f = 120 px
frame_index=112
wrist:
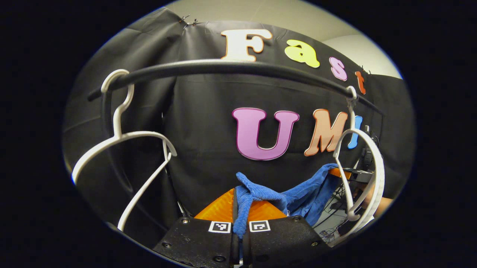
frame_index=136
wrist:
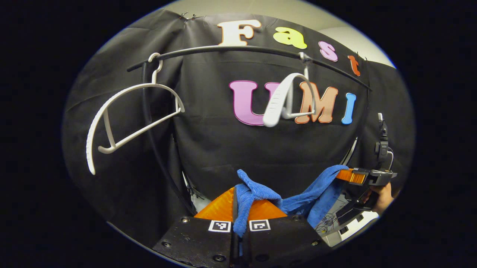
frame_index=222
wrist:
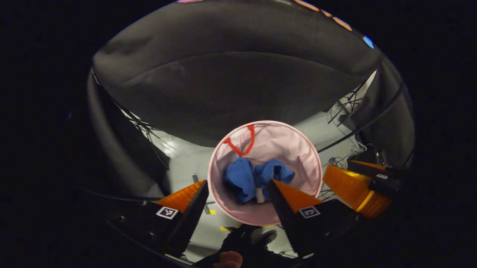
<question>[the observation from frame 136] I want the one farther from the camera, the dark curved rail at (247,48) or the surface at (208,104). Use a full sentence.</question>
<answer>Of the dark curved rail at (247,48) and the surface at (208,104), the one farther from the camera is the surface at (208,104).</answer>
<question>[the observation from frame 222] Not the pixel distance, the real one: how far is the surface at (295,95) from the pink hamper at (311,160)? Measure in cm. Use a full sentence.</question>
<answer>Taking depth into account, the surface at (295,95) and the pink hamper at (311,160) are 32.6 centimeters apart.</answer>
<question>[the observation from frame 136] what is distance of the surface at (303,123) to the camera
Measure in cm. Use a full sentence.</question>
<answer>The surface at (303,123) appears at a camera distance of 65.1 centimeters.</answer>
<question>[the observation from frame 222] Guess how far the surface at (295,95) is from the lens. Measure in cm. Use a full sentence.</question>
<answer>Relative to the camera, the surface at (295,95) sits at a depth of 46.4 centimeters.</answer>
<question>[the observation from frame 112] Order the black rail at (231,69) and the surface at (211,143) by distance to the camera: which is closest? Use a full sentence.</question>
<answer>In the comparison between the black rail at (231,69) and the surface at (211,143), the closer to the camera is the black rail at (231,69).</answer>
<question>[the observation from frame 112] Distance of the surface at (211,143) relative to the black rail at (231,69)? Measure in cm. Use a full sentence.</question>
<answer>A string stretched from the black rail at (231,69) to the surface at (211,143) would measure 45.3 centimeters.</answer>
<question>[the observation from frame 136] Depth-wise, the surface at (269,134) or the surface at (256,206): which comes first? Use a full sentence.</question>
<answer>Between the surface at (269,134) and the surface at (256,206), the one that comes first in depth is the surface at (256,206).</answer>
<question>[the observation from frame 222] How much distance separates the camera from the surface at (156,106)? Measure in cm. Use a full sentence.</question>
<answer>By my estimate, the surface at (156,106) is 38.6 centimeters from the camera.</answer>
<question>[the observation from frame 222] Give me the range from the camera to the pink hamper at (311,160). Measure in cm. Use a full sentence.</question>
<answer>The picture puts the pink hamper at (311,160) at a depth of 35.6 centimeters.</answer>
